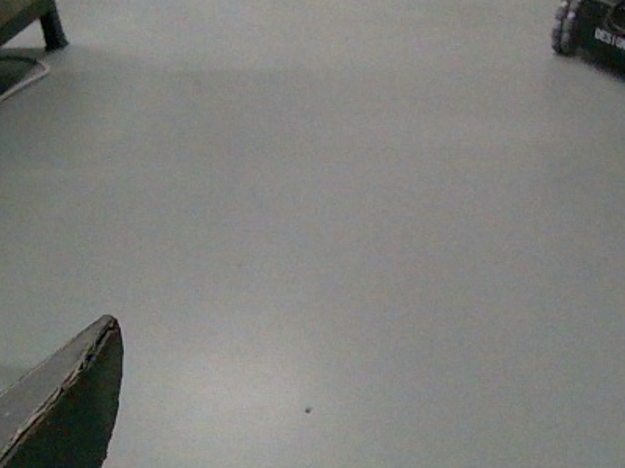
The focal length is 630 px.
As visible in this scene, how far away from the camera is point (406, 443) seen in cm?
65.3

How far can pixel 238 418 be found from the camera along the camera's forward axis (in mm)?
684

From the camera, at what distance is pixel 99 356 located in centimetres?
9.1

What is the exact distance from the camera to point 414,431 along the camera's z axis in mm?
664

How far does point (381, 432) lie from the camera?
664 mm

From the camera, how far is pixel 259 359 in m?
0.750

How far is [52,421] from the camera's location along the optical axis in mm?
79
